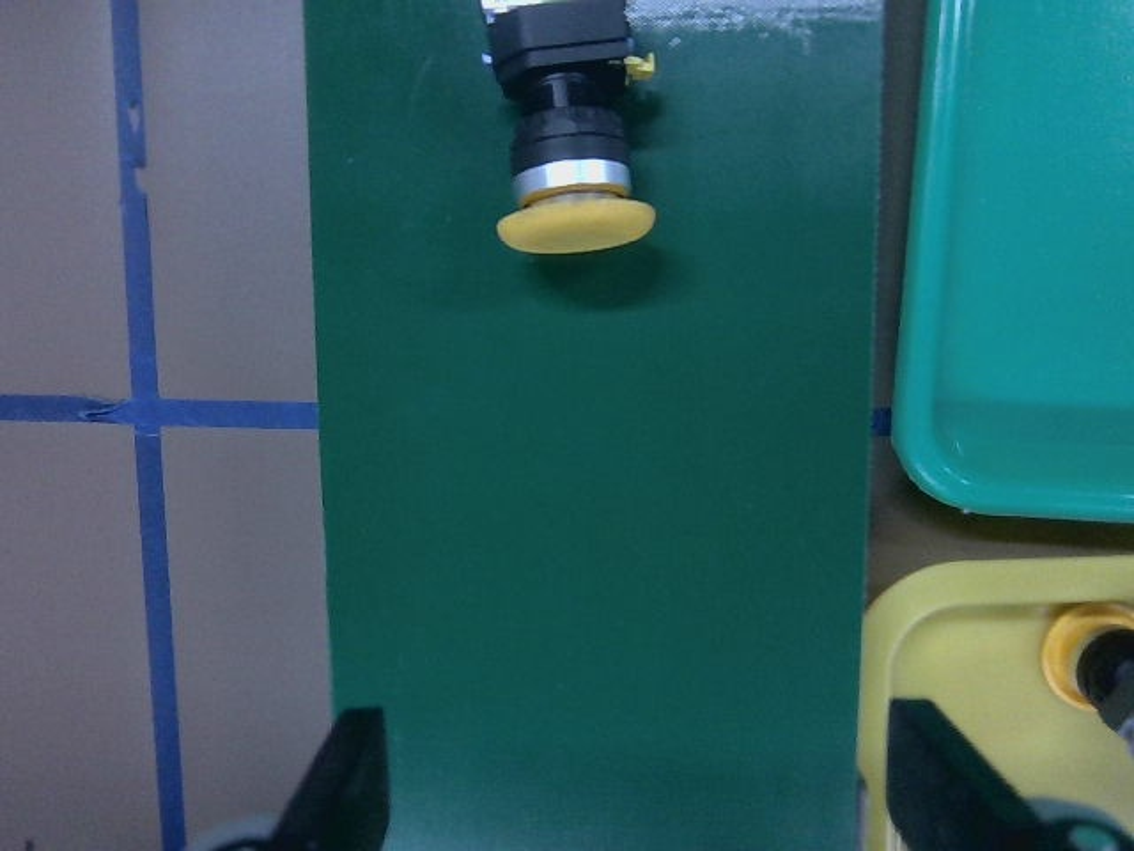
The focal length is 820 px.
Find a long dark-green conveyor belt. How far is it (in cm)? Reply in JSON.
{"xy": [596, 456], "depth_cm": 22.3}
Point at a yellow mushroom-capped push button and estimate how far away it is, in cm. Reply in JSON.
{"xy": [564, 222], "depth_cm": 19.1}
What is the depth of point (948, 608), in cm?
26.3
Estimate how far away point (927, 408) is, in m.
0.257
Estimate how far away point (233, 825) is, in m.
0.321
